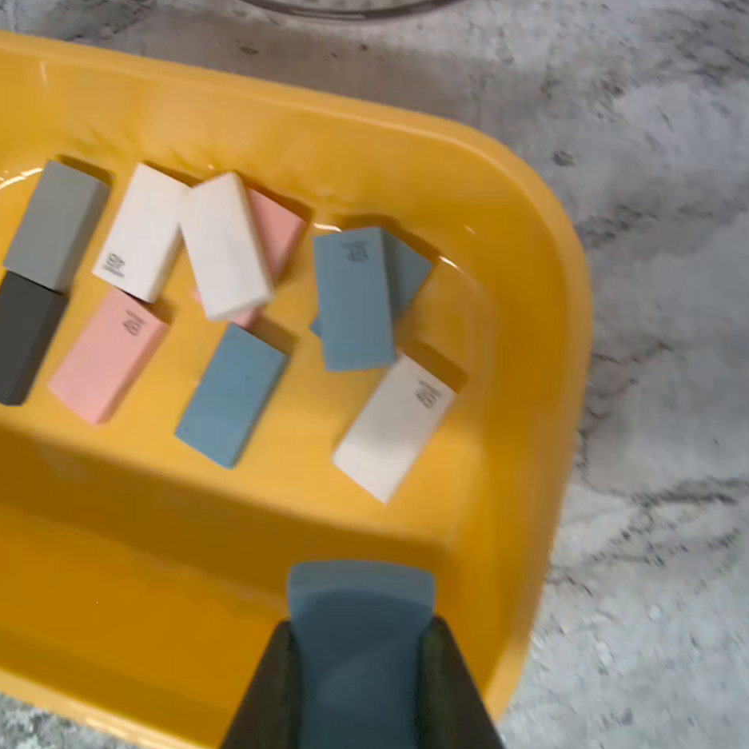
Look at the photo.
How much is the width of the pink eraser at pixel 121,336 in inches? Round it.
1 inch.
